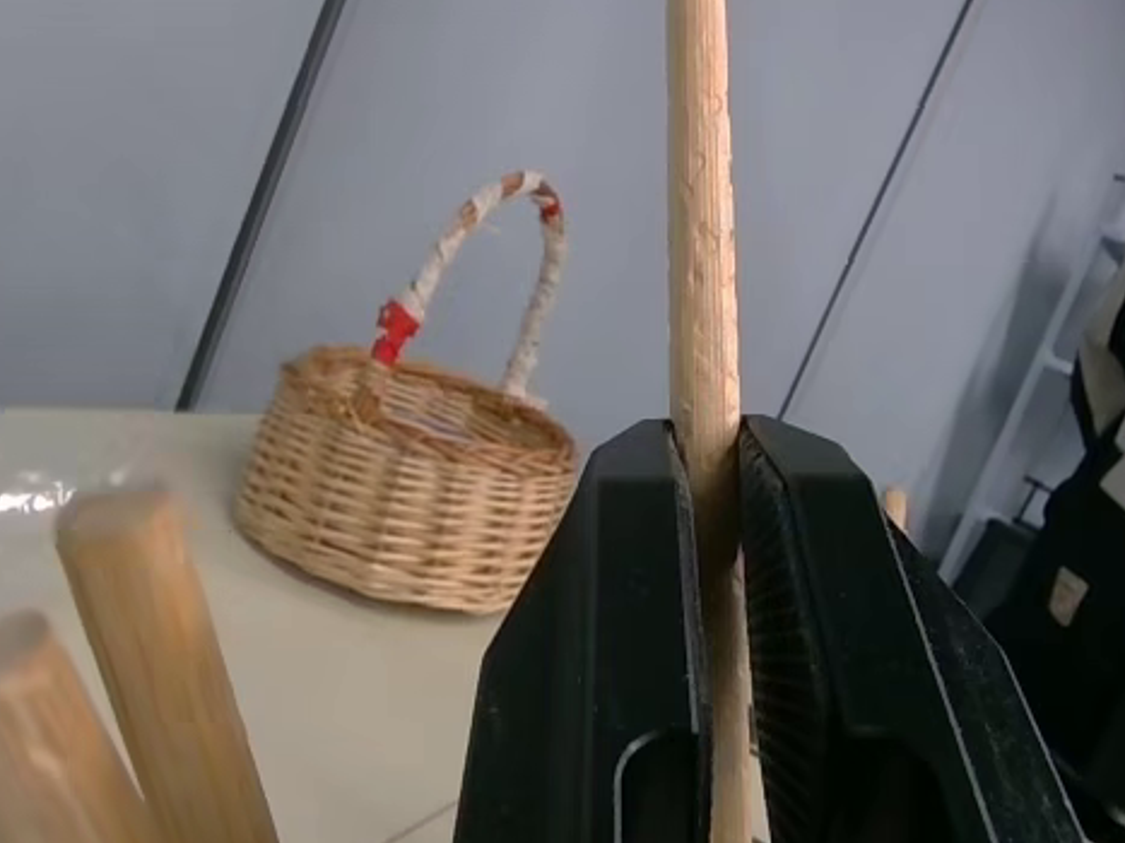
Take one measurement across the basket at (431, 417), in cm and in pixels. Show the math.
Actual span ~ 25.0 cm
Edges: (361, 593), (528, 174)
Span in the image = sqrt((528 - 361)**2 + (593 - 174)**2) = 451 px
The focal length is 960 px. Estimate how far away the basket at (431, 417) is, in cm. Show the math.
Distance from the camera = focal length * actual span / span in the image = 960 * 25.0 / 451 = 53.2 cm
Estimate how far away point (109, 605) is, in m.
0.085
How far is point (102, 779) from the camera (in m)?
0.080
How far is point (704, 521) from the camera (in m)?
0.094
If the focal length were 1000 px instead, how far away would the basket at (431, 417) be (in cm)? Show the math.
Distance from the camera = focal length * actual span / span in the image = 1000 * 25.0 / 451 = 55.4 cm
